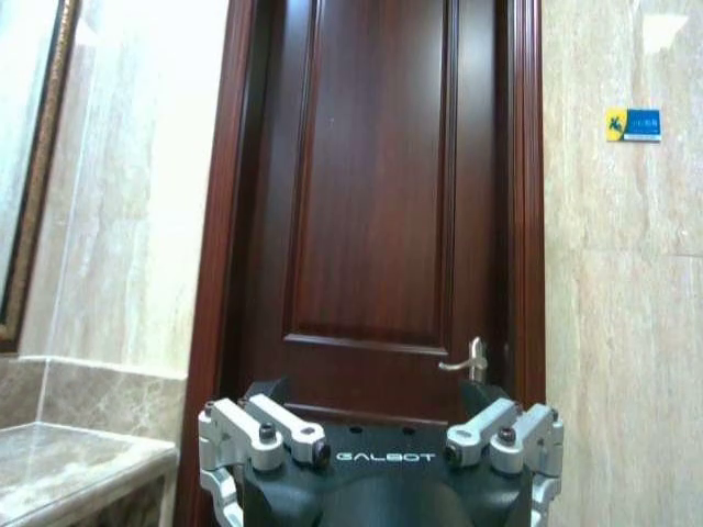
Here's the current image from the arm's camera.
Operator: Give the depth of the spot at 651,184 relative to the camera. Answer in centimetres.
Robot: Maybe 85.2 cm.
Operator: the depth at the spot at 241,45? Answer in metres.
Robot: 0.969 m.
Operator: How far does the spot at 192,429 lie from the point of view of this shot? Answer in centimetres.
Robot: 83.8 cm, roughly.
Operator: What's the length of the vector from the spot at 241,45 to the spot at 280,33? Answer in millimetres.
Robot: Roughly 163 mm.
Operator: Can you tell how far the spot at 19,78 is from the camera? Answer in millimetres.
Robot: I'd say 1027 mm.
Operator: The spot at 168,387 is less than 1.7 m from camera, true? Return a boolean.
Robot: true
